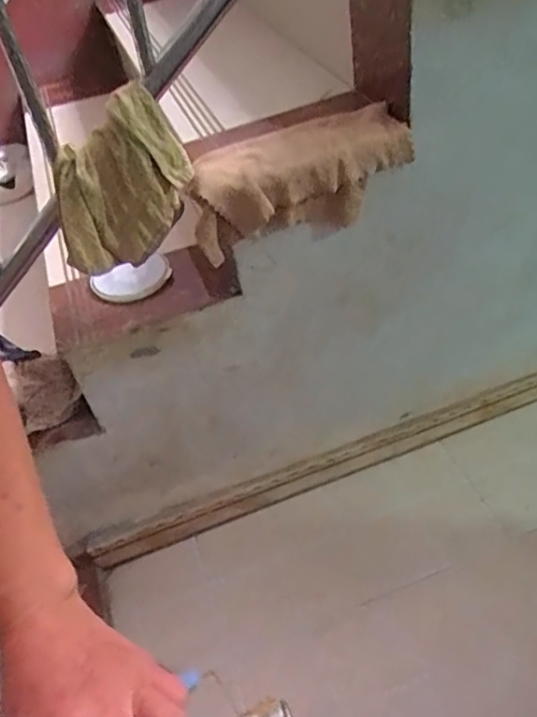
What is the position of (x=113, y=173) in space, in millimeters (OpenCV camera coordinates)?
(-175, -209, 627)

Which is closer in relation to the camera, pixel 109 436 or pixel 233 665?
pixel 109 436

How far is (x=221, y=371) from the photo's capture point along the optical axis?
2.892 feet

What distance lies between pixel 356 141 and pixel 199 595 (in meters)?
0.837

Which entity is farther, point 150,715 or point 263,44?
point 263,44

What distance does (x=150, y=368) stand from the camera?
32.02 inches

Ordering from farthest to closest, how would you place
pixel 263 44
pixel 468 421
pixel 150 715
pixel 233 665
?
1. pixel 468 421
2. pixel 263 44
3. pixel 233 665
4. pixel 150 715

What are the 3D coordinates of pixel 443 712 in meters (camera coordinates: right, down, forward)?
(0.290, 0.585, 0.913)

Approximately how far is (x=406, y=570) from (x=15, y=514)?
0.891m

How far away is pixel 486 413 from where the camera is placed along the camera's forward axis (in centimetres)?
129.8

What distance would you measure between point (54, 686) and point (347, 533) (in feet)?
2.847

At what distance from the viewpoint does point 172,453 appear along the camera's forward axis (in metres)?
0.927

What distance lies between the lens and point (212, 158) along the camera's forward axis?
69.0cm

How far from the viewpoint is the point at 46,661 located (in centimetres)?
32.2

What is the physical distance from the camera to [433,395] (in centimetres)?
120.6

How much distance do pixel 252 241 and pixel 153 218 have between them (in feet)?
0.410

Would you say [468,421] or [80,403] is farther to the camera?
[468,421]

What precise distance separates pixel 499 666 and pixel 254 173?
0.905 metres

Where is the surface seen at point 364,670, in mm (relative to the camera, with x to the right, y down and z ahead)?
(167, 543, 963)

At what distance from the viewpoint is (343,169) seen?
685 millimetres

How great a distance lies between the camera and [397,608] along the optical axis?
3.364 feet

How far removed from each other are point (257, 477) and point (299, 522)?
14.5 cm

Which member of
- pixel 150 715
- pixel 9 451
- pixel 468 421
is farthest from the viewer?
pixel 468 421
